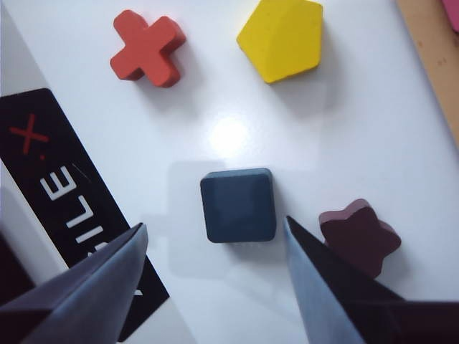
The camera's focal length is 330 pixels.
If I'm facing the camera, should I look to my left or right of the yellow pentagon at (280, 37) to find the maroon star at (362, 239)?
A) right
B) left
B
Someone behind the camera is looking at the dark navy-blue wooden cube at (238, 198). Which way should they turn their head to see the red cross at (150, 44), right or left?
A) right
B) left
B
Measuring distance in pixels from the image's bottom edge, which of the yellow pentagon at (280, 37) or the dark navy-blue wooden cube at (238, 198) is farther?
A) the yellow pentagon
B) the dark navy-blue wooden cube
A
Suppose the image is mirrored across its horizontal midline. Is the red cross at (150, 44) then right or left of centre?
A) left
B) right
A
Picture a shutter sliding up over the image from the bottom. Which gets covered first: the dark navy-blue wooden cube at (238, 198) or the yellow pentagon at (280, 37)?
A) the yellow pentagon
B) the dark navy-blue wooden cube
B
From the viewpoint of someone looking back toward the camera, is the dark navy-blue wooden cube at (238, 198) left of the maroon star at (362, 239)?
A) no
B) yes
A
